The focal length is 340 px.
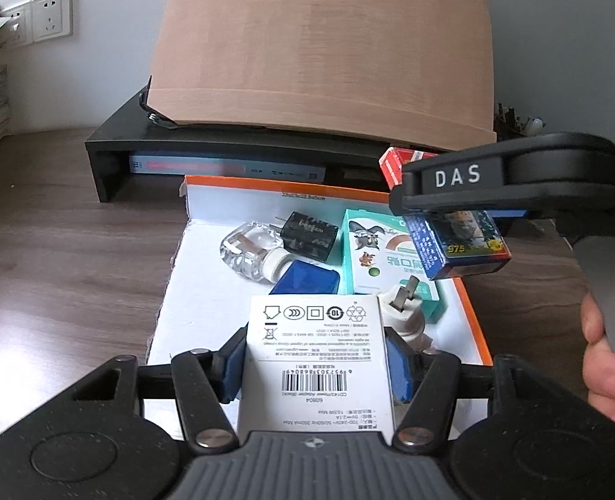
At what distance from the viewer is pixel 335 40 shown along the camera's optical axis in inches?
12.31

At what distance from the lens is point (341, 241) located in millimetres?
315

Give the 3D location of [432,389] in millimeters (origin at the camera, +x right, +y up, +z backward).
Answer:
(32, -35, -77)

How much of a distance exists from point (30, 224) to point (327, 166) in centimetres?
35.2

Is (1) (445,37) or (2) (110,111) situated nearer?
(1) (445,37)

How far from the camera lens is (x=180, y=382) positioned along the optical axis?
0.082 metres

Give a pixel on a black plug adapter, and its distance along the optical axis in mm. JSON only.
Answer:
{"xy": [307, 235], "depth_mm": 294}

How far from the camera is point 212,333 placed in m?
0.237

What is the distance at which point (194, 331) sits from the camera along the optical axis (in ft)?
0.776

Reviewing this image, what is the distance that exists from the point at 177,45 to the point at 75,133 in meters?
0.289

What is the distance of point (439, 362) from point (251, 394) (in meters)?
0.068

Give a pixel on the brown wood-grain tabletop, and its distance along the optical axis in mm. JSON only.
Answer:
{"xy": [64, 242], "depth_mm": 279}

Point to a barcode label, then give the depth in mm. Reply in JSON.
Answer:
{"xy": [313, 338], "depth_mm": 133}

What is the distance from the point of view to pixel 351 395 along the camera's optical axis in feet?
0.381

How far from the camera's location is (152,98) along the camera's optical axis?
29.0 cm

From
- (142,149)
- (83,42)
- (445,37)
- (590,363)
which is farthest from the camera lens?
(83,42)

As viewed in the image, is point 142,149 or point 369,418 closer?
point 369,418

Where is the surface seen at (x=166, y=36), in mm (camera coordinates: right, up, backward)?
(-153, 228, -293)

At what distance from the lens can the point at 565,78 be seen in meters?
0.423

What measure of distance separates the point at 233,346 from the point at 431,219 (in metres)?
0.124
